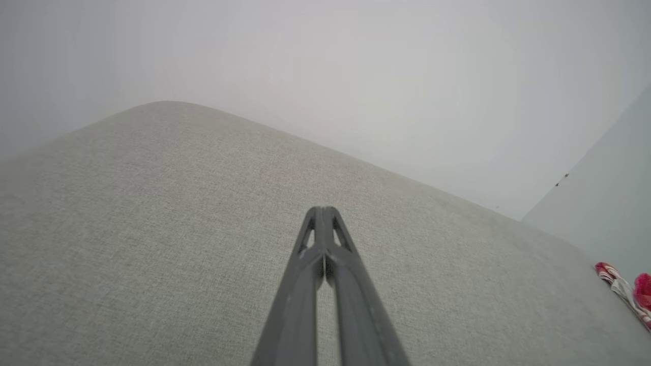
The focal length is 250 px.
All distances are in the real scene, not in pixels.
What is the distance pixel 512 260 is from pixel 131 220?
0.433m

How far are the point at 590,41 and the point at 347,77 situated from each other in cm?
53.2

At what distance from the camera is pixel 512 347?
225 millimetres

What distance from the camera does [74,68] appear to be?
57.6 centimetres

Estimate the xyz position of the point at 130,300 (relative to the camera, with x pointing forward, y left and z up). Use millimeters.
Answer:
(172, 139, -90)

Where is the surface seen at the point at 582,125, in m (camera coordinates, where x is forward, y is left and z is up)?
(0.614, -0.651, 0.123)

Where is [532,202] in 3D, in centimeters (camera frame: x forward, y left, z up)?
(74.6, -62.3, -8.5)

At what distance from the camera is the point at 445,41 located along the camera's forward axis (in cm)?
52.8

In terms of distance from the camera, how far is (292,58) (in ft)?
1.841

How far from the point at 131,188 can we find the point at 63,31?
601mm

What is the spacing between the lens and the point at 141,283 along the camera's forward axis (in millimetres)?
181

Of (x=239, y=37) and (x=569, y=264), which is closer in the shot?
(x=569, y=264)

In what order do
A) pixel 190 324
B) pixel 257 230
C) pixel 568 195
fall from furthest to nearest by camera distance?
pixel 568 195 > pixel 257 230 > pixel 190 324

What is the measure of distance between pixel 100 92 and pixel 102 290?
2.185ft

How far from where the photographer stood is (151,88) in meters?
0.603

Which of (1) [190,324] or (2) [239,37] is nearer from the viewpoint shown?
(1) [190,324]

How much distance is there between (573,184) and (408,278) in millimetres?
792

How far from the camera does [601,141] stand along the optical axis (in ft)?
2.076

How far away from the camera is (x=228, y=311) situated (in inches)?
7.34

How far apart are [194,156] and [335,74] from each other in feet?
1.255

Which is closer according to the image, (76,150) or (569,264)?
(76,150)

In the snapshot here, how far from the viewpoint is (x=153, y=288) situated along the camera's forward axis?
181 millimetres

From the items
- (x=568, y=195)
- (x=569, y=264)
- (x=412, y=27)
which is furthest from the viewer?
(x=568, y=195)
